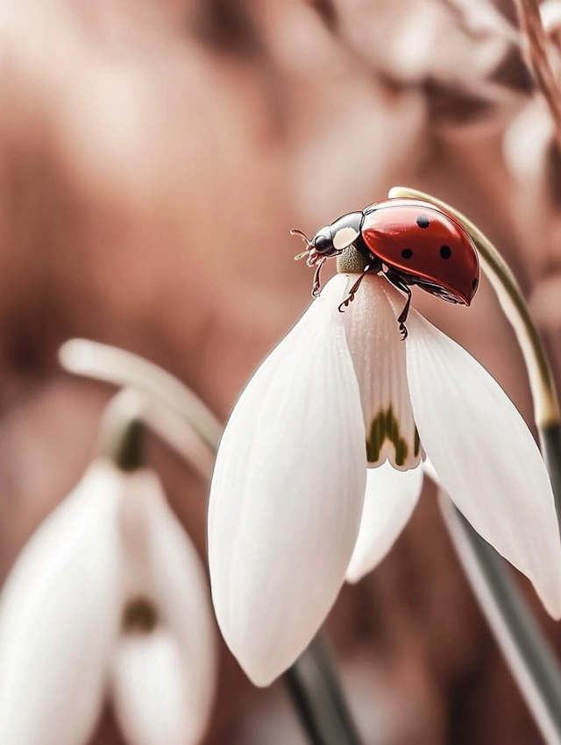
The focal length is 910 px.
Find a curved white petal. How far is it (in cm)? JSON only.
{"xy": [289, 493], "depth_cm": 3.9}
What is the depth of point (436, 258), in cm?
4.4
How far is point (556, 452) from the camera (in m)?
0.051
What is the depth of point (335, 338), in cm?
4.2
